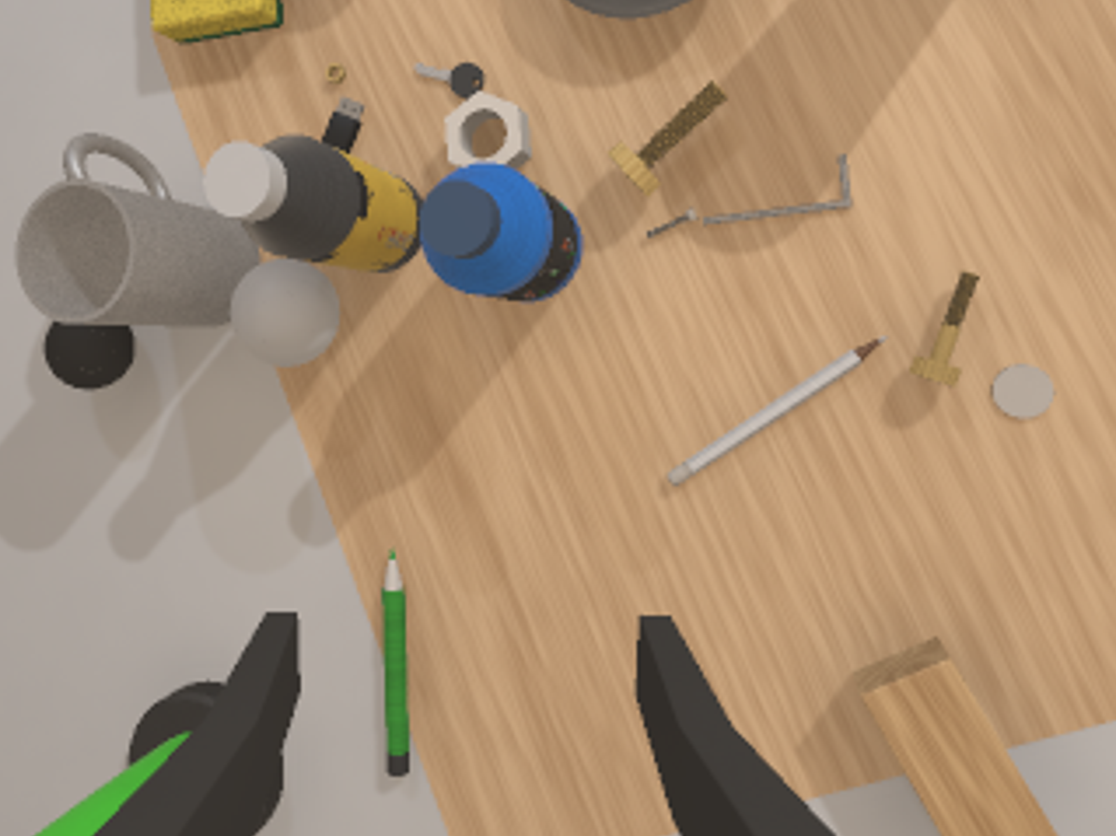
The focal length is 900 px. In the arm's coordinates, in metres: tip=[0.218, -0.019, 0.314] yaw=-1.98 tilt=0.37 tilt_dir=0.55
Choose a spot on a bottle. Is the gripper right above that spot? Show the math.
Bottle: at (498, 236)
Where the gripper would land: (664, 442)
Offset right in the image ≈ -0.056 m
Offset up in the image ≈ 0.091 m
Image right, in the arm's axes = (cos(yaw), sin(yaw)) = (cos(-1.98), sin(-1.98)) = (-0.398, -0.917)
Image up, in the arm's axes = (-sin(yaw), cos(yaw)) = (0.917, -0.398)
Move = offset right × image right + offset up × image up = -0.056 × (-0.398, -0.917) + 0.091 × (0.917, -0.398) = (0.106, 0.015) m
Target = tip + move = (0.218, -0.019) + (0.106, 0.015) = (0.324, -0.004) m
Length of the move = √(0.106² + 0.015²) = 0.107 m
Lined up (within 0.02 m)? 0.107 ≥ 0.02, so no
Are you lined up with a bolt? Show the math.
Bolt: at (946, 337)
Where the gripper would land: (664, 442)
Offset right in the image ≈ 0.120 m
Offset up in the image ≈ 0.052 m
Image right, in the arm's axes = (cos(yaw), sin(yaw)) = (cos(-1.98), sin(-1.98)) = (-0.398, -0.917)
Image up, in the arm's axes = (-sin(yaw), cos(yaw)) = (0.917, -0.398)
Move = offset right × image right + offset up × image up = 0.120 × (-0.398, -0.917) + 0.052 × (0.917, -0.398) = (0.000, -0.131) m
Target = tip + move = (0.218, -0.019) + (0.000, -0.131) = (0.218, -0.150) m
Length of the move = √(0.000² + (-0.131)²) = 0.131 m
Lined up (within 0.02 m)? 0.131 ≥ 0.02, so no
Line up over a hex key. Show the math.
Hex key: at (785, 211)
Where the gripper would land: (664, 442)
Offset right in the image ≈ 0.056 m
Offset up in the image ≈ 0.110 m
Image right, in the arm's axes = (cos(yaw), sin(yaw)) = (cos(-1.98), sin(-1.98)) = (-0.398, -0.917)
Image up, in the arm's axes = (-sin(yaw), cos(yaw)) = (0.917, -0.398)
Move = offset right × image right + offset up × image up = 0.056 × (-0.398, -0.917) + 0.110 × (0.917, -0.398) = (0.079, -0.095) m
Target = tip + move = (0.218, -0.019) + (0.079, -0.095) = (0.297, -0.114) m
Length of the move = √(0.079² + (-0.095)²) = 0.124 m
Lined up before moving (within 0.02 m)? 0.124 ≥ 0.02, so no
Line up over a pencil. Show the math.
Pencil: at (771, 411)
Where the gripper would land: (664, 442)
Offset right in the image ≈ 0.049 m
Offset up in the image ≈ 0.017 m
Image right, in the arm's axes = (cos(yaw), sin(yaw)) = (cos(-1.98), sin(-1.98)) = (-0.398, -0.917)
Image up, in the arm's axes = (-sin(yaw), cos(yaw)) = (0.917, -0.398)
Move = offset right × image right + offset up × image up = 0.049 × (-0.398, -0.917) + 0.017 × (0.917, -0.398) = (-0.004, -0.052) m
Target = tip + move = (0.218, -0.019) + (-0.004, -0.052) = (0.214, -0.071) m
Length of the move = √((-0.004)² + (-0.052)²) = 0.052 m
Lined up before moving (within 0.02 m)? 0.052 ≥ 0.02, so no
